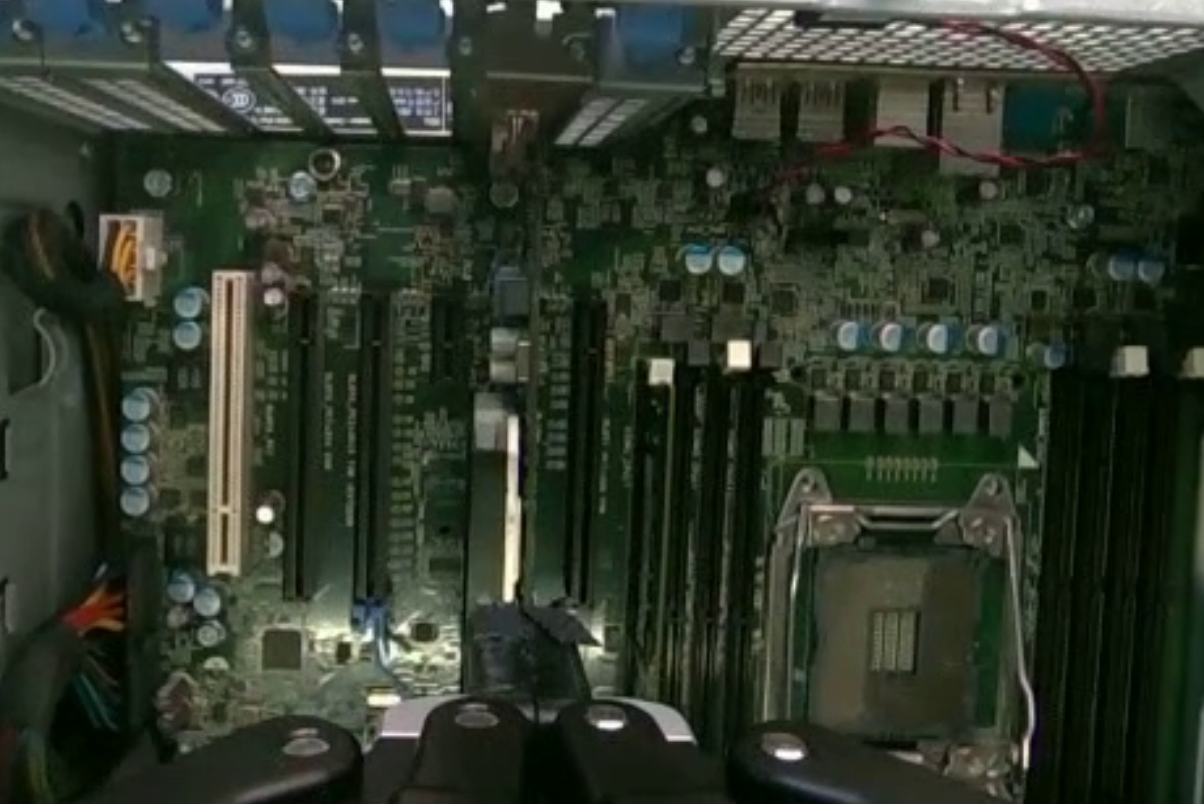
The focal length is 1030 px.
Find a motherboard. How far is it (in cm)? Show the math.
Location: (700, 388)
Edge pixels: (124, 398), (1052, 439)
Apparent span = √((1052 − 124)² + (439 − 398)²) = 929 px
Real span ≈ 27.2 cm
Distance = focal length × real span ÷ apparent span = 1030 × 27.2 ÷ 929 = 30.2 cm
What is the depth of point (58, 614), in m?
0.257
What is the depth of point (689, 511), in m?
0.302
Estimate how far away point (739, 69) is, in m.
0.270
